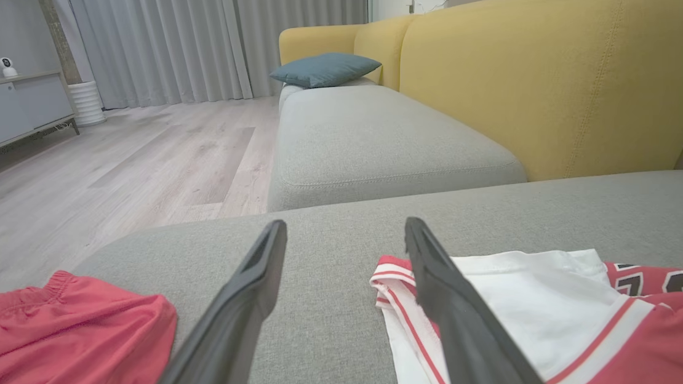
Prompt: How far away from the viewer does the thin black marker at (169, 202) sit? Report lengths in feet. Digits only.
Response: No thin black marker visible

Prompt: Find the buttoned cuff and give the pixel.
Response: Not found

